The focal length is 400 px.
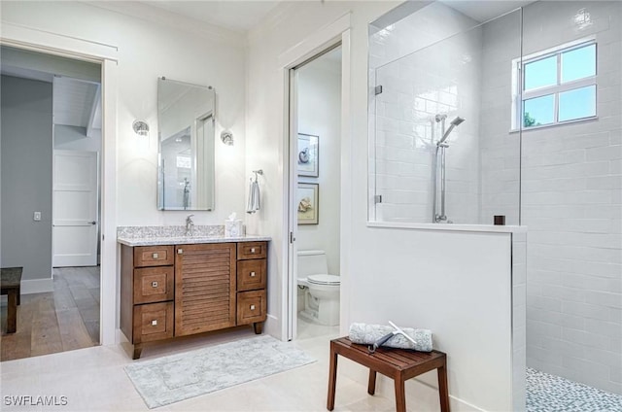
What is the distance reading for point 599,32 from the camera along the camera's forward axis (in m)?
2.53

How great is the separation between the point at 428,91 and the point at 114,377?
2.68 m

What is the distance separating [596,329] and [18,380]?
3585 mm

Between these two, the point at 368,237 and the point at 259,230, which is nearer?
the point at 368,237

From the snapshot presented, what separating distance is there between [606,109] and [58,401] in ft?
11.9

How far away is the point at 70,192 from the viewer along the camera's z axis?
7.37 m

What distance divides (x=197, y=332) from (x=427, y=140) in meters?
2.17

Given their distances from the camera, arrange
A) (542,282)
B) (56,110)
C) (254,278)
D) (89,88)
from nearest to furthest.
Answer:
1. (542,282)
2. (254,278)
3. (89,88)
4. (56,110)

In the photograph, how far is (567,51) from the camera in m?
2.70

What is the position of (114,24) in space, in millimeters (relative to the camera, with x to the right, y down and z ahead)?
(-1579, -1454, 3178)

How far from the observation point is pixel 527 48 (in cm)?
286

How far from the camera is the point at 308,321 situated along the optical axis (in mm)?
3850

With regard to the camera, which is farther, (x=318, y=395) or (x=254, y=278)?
(x=254, y=278)

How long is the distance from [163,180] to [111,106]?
70 centimetres

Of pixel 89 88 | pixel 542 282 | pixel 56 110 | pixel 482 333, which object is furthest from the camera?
pixel 56 110

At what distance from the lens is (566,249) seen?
2.67 m

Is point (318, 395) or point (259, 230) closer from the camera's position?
point (318, 395)

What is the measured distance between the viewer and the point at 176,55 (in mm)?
3473

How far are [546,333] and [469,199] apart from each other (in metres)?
1.29

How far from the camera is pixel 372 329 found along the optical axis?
6.61 ft

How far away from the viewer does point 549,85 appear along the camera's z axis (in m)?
2.69

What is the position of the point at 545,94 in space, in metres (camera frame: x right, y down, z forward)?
(1.58, -0.75, 2.67)

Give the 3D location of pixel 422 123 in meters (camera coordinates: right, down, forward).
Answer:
(0.70, -0.52, 2.49)
